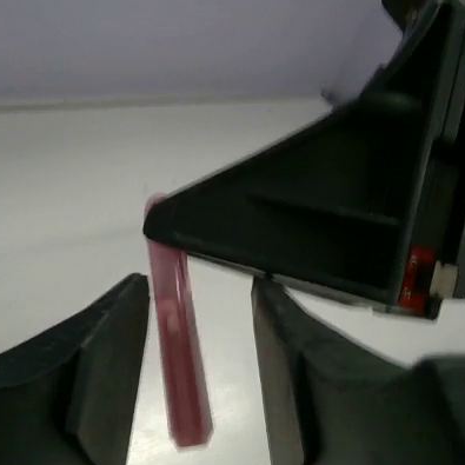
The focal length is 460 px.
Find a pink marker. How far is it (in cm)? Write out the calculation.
Pixel: (188, 412)
Opposite edges: (165, 246), (193, 445)
Size in the image = √((193 − 165)² + (445 − 246)²) = 201 px
Real size ≈ 6.2 cm
Distance from the camera = focal length × real size ÷ size in the image = 460 × 6.2 ÷ 201 = 14.2 cm
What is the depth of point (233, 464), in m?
0.362
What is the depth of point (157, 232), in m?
0.145
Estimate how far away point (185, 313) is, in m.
0.147
